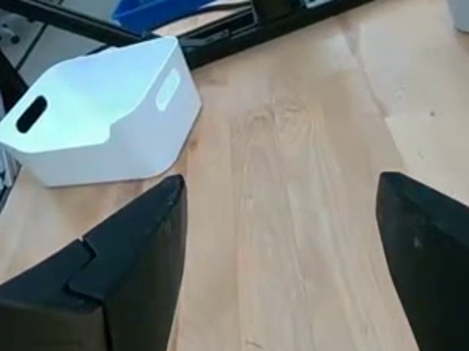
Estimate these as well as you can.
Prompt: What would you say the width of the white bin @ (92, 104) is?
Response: 0.210 meters

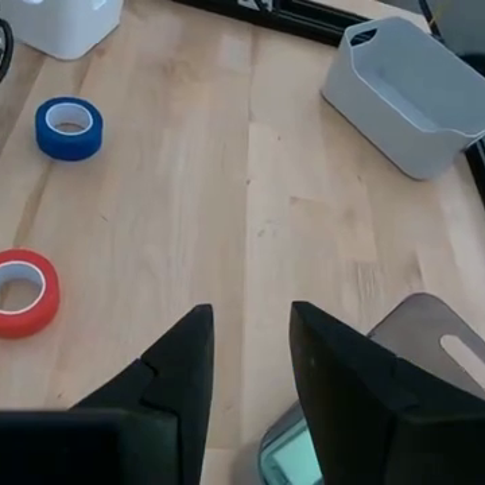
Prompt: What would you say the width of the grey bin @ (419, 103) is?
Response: 0.194 meters

